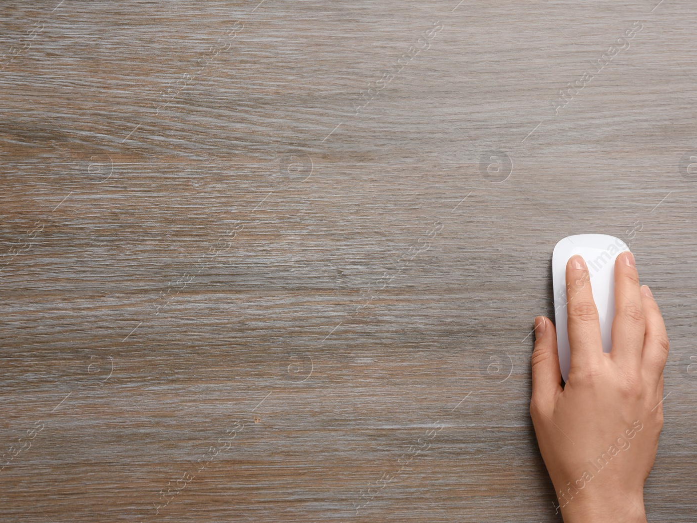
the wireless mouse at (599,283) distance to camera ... 417 mm
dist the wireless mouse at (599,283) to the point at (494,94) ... 160 mm
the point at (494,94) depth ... 431 mm
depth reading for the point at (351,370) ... 427 mm
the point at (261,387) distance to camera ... 426 mm
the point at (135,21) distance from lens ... 433 mm
